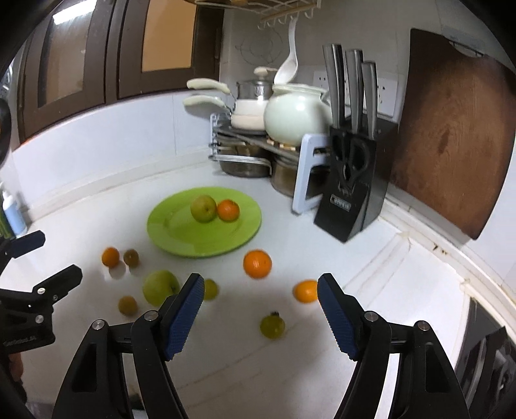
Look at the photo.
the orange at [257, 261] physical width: 1.5 in.
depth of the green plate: 13.6 in.
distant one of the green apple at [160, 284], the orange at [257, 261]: The orange.
